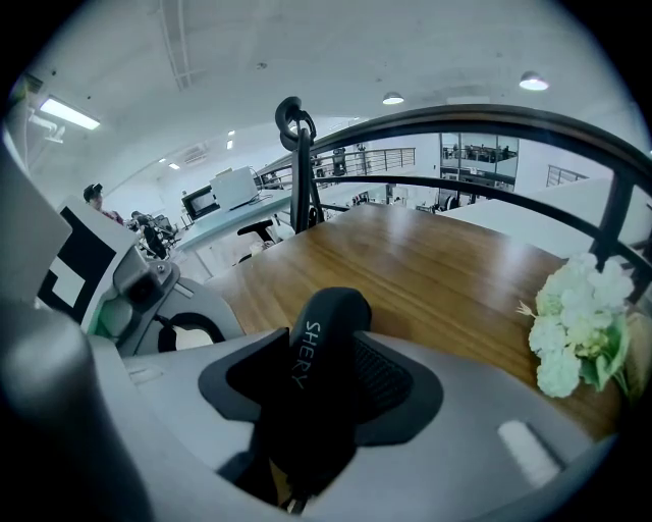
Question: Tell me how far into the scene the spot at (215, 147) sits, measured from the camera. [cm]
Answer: 336.3

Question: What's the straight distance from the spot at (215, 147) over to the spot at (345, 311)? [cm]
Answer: 554.7

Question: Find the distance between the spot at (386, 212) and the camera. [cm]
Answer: 38.1

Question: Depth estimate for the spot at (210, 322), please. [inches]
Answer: 3.8

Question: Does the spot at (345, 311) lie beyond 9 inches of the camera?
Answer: no

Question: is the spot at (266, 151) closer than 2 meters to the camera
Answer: no

